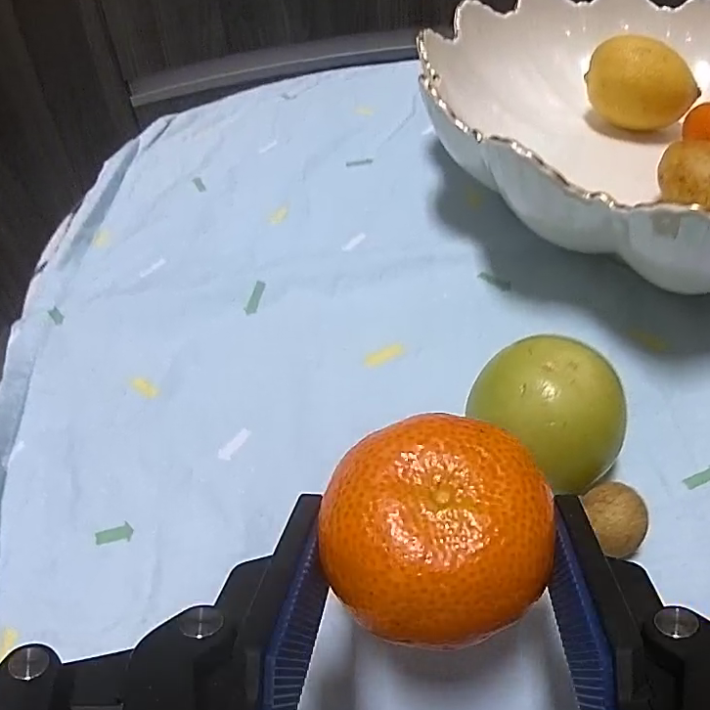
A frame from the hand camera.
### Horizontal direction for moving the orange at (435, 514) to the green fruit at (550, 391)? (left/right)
right

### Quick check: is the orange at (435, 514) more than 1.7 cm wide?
yes

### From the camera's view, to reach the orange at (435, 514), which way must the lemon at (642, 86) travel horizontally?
left

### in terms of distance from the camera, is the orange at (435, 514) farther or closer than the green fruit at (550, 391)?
closer

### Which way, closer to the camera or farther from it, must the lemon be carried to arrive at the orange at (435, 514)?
closer

